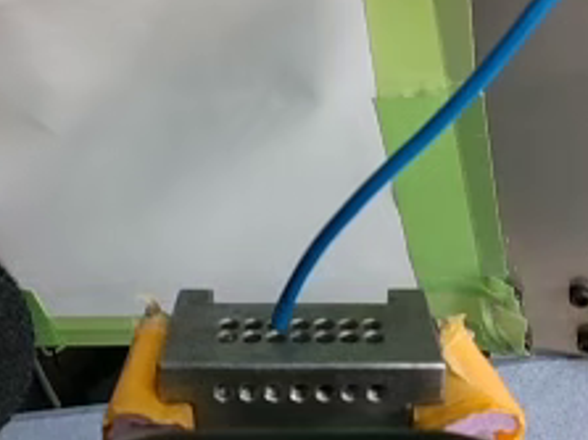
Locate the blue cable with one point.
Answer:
(415, 143)

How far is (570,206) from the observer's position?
1.112 feet

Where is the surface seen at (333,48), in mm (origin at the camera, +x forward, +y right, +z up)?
(320, 16, 69)

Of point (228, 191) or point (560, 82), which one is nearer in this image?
point (560, 82)

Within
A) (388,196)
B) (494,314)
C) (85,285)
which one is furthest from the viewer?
(85,285)

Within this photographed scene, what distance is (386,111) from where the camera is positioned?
0.33 meters

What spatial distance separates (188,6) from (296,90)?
0.06m

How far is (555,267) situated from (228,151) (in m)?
0.16

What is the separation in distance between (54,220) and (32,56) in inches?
4.06

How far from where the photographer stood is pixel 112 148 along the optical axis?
1.309 feet

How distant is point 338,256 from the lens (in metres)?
0.39

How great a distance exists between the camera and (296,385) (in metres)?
0.12

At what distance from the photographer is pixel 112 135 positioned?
15.48 inches

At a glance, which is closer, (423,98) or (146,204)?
(423,98)

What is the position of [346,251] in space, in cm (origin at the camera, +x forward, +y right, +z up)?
(39.0, 2.6, -1.6)

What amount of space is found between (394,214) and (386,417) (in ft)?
0.83

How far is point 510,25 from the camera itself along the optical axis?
295mm

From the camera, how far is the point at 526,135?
32.2cm
